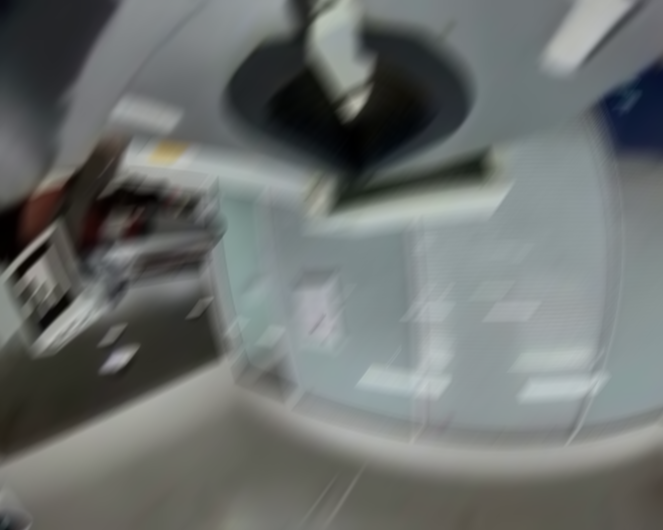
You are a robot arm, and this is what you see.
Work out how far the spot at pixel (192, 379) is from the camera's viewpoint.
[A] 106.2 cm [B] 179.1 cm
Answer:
B
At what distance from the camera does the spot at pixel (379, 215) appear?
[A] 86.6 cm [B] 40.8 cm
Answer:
B
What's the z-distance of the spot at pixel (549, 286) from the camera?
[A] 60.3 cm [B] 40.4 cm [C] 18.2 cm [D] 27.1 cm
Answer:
A
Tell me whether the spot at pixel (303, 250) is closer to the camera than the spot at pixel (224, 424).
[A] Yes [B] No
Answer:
A
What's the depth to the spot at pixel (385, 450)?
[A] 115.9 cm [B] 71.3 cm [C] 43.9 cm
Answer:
A
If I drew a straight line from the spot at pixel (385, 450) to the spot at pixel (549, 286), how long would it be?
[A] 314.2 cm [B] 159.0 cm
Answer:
B
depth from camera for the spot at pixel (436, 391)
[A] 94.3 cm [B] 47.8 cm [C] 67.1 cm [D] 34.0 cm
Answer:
A
